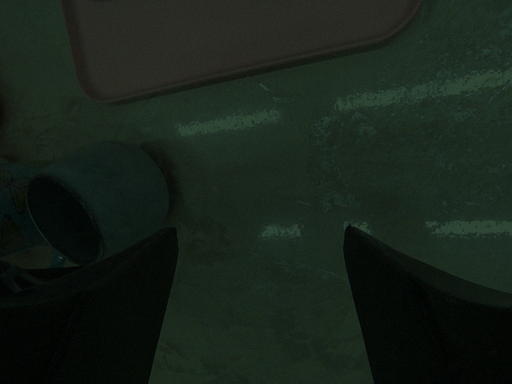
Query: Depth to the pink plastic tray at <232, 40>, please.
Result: 25.2cm
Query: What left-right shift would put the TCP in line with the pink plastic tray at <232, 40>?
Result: left: 2.3cm
